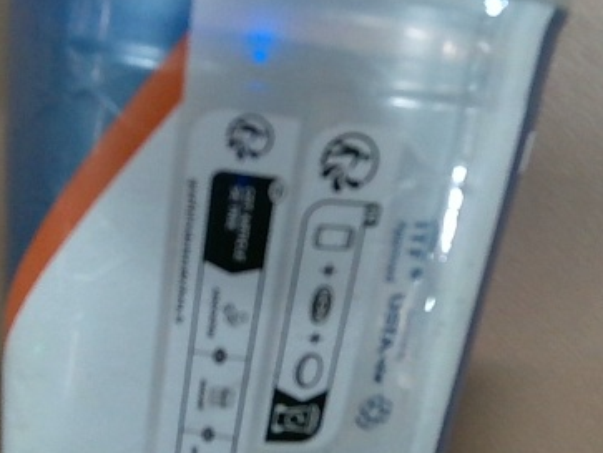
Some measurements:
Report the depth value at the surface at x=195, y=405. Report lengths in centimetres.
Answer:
Depth: 7.9 cm.
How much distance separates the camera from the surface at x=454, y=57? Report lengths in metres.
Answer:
About 0.077 m.
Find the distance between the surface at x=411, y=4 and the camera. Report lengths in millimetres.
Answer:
Roughly 73 mm.
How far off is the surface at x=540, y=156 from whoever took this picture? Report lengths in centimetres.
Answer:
13.4 cm.
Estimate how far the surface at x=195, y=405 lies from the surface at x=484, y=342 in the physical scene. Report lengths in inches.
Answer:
Estimated: 3.4 in.
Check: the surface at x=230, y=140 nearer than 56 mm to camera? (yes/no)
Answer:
no
